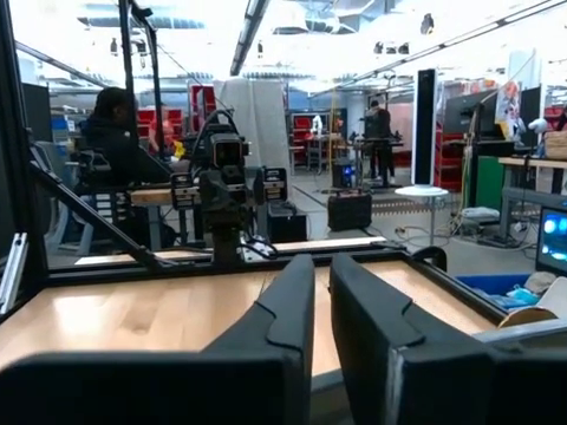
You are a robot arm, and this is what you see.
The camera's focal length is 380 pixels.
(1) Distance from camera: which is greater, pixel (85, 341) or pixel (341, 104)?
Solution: Pixel (341, 104) is further away.
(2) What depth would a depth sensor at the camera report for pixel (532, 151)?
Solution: Pixel (532, 151) sits about 12.0 ft away.
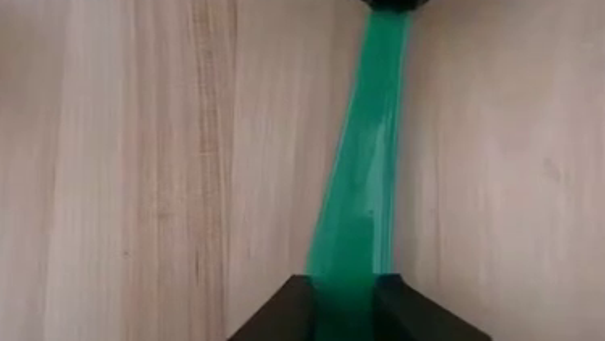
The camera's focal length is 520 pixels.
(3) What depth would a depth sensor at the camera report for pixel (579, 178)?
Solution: Pixel (579, 178) sits about 0.3 ft away.
